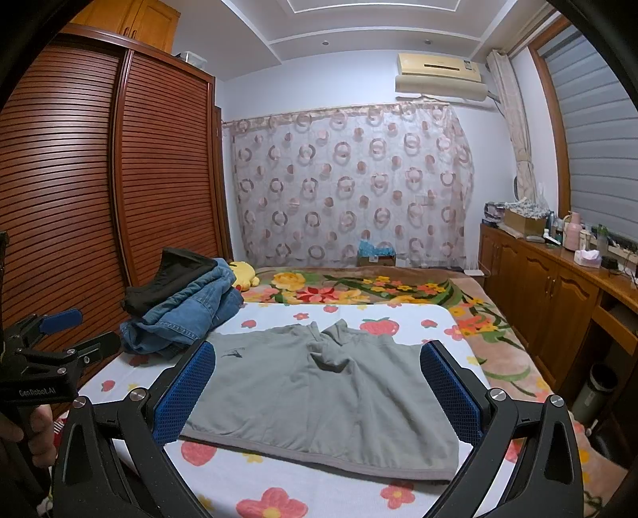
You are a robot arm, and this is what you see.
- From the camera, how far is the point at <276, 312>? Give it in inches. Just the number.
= 21.9
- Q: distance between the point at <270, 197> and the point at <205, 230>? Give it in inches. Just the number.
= 42.2
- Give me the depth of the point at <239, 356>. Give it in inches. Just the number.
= 15.6
